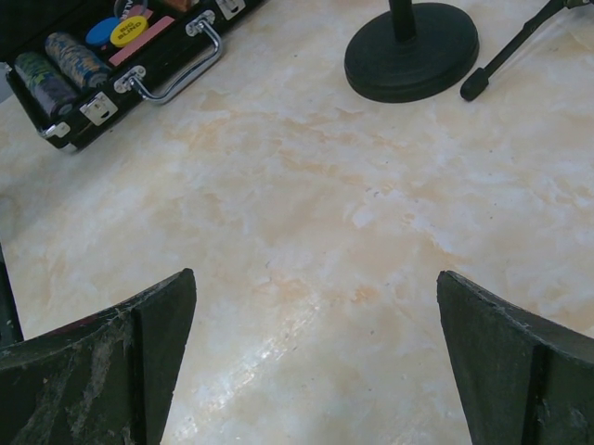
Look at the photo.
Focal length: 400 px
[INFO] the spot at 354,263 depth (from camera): 25cm.
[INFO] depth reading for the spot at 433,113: 29cm.
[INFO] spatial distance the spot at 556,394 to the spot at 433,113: 25cm.
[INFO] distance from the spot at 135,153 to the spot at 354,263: 26cm.
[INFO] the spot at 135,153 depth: 40cm.
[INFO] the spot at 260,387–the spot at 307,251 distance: 9cm.
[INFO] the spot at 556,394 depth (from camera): 7cm.
